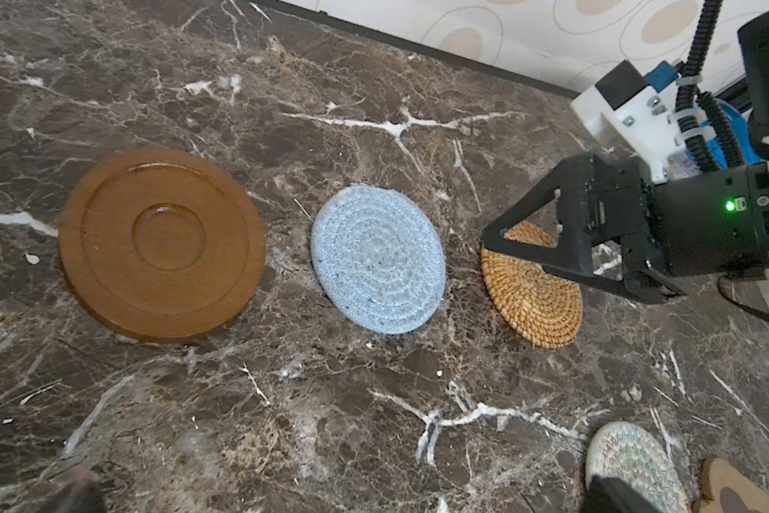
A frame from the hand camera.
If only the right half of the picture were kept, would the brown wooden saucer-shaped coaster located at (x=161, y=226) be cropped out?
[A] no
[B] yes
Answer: B
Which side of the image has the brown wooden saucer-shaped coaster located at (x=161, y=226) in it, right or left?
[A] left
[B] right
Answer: A
